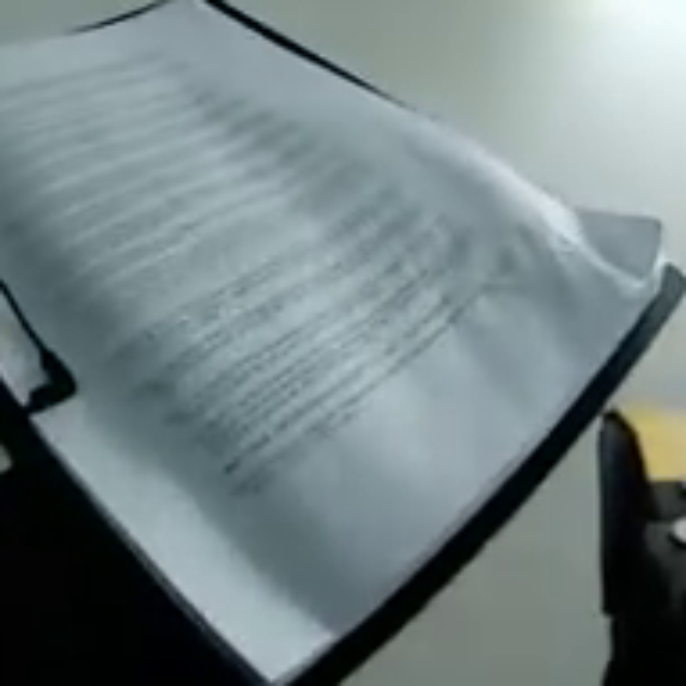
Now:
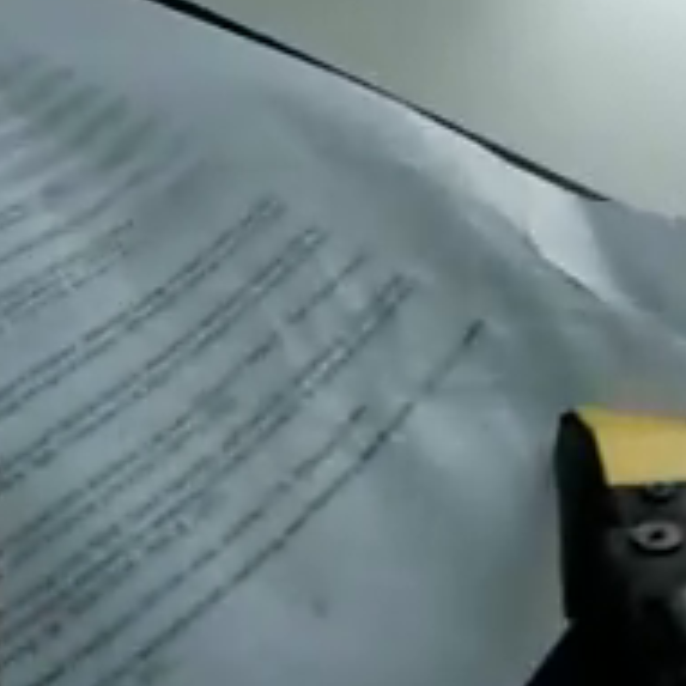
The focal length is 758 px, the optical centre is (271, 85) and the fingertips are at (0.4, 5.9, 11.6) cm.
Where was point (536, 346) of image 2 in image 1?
[543, 265]
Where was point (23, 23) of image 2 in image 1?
[205, 59]
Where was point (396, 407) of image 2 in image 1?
[467, 296]
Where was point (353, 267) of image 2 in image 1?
[440, 220]
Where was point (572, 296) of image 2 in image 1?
[565, 246]
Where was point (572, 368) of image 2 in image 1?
[564, 280]
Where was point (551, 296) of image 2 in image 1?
[553, 244]
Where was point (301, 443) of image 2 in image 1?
[416, 313]
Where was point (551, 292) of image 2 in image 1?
[553, 243]
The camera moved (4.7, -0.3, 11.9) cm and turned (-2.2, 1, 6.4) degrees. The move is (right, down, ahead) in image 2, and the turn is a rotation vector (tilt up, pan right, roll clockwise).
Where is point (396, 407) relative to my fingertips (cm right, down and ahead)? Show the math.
Same point in image 1: (467, 296)
Lens distortion: large, but it mostly cancels out here
Without the rotation = (467, 296) rotated by (2.2, -1, -6.4) degrees = (472, 242)
Shift in y = 242 - 407 = -165 px
Pixels from centre = 242 - 85 = 157 px
Depth = (focal length * move down - pixels from centre * move ahead) / shift = (758 * (-0.3) - 157 * 11.9) / (-165) = (-227.4 - 1868.3) / (-165) = -2095.7 / (-165) = 12.7 cm
Right of the camera ~ 2.3 cm
Down from the camera ~ 5.8 cm
From the fingertips = (right, down, depth) - fingertips = (2.3, 5.8, 12.7) - (0.4, 5.9, 11.6) = (1.9, -0.1, 1.1) cm
Between the fingers? maybe
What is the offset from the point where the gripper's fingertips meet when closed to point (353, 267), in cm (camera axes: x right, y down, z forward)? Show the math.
Same point in image 1: (440, 220)
Lens distortion: too large to triangulate
Estimated depth ~ 15.8 cm
Right of the camera = (x - centre x) * depth / focal length = (353 - 271) * 15.8 / 758 = 1.7 cm
Down from the camera = (y - centre y) * depth / focal length = (267 - 85) * 15.8 / 758 = 3.8 cm
From the fingertips = (right, down, depth) - fingertips = (1.7, 3.8, 15.8) - (0.4, 5.9, 11.6) = (1.3, -2.1, 4.2) cm
Between the fingers? no
